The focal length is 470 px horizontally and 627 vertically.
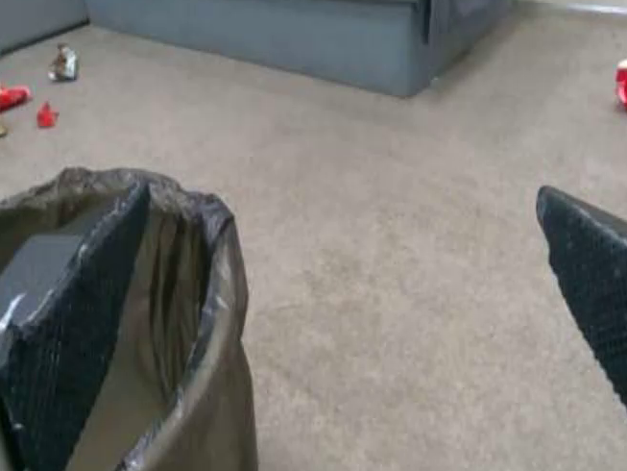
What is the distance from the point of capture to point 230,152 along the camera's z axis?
0.96 metres

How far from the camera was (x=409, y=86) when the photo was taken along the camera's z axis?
3.466 ft

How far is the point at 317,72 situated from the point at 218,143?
33.6cm

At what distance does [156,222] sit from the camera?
32.1cm

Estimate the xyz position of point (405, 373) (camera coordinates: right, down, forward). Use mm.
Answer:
(103, 116, 543)

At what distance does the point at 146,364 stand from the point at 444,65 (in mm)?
997

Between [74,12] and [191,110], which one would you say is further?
[74,12]

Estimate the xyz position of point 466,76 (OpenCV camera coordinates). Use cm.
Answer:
(37.2, -29.1, 115.4)

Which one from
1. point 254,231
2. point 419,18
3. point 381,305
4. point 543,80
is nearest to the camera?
point 381,305

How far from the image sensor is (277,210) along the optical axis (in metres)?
0.80

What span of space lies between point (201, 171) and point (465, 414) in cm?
60.4

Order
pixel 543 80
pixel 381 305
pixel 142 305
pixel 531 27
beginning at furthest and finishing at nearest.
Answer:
1. pixel 531 27
2. pixel 543 80
3. pixel 381 305
4. pixel 142 305

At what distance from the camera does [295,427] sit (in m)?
0.50

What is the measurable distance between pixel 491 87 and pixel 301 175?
510 mm

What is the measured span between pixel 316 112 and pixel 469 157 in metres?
0.35

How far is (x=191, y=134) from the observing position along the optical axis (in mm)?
1036

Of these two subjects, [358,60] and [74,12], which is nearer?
[358,60]

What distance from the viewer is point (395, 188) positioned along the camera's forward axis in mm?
822

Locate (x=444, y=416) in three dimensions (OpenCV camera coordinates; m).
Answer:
(0.133, 0.139, 0.497)

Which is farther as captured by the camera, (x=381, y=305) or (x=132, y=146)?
(x=132, y=146)

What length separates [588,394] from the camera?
505 mm

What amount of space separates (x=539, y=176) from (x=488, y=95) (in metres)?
0.29

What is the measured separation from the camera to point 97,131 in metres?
1.08
